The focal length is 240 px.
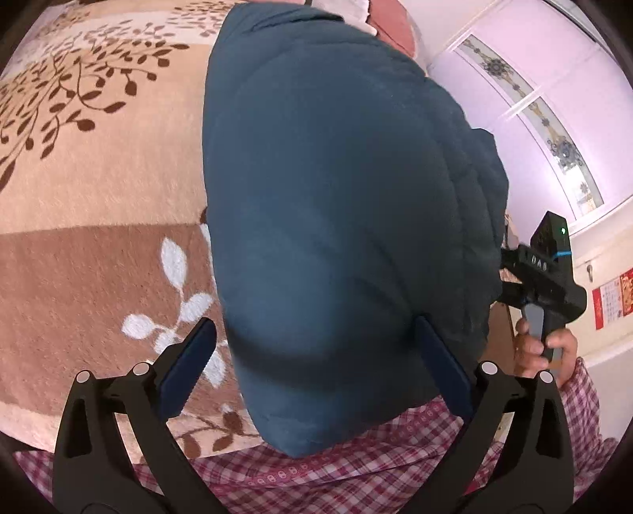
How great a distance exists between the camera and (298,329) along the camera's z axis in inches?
4.05

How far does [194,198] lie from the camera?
0.651 ft

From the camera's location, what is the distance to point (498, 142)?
110.8 cm

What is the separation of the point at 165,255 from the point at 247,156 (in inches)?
4.82

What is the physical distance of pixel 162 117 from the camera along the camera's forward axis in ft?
0.631

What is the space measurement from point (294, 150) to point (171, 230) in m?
0.142

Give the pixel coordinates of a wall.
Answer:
(574, 99)

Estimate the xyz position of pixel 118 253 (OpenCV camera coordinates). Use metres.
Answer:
(-0.158, 0.000, 0.149)

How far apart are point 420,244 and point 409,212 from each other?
0.057ft

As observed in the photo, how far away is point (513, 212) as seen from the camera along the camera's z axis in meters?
1.097

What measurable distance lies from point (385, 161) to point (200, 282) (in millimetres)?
165

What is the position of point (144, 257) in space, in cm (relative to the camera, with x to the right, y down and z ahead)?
(-13.7, 0.3, 16.2)

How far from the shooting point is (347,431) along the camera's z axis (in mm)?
109

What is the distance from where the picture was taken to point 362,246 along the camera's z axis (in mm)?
102

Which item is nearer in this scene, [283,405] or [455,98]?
[283,405]

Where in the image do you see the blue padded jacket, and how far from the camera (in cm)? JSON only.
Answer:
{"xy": [336, 198], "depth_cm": 10.0}

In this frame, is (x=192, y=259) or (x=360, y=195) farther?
(x=192, y=259)

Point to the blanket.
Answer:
(99, 198)

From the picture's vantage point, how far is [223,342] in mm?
184
